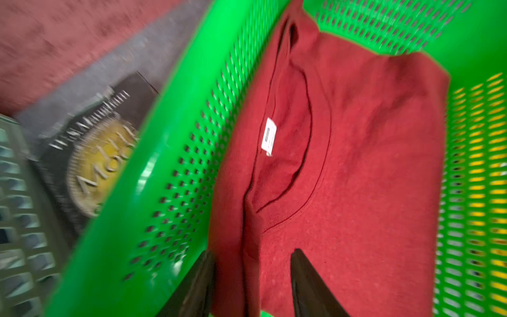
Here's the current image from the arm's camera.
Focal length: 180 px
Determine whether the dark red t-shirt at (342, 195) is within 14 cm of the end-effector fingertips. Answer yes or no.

Yes.

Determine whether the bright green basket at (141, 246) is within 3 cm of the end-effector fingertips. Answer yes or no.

No.

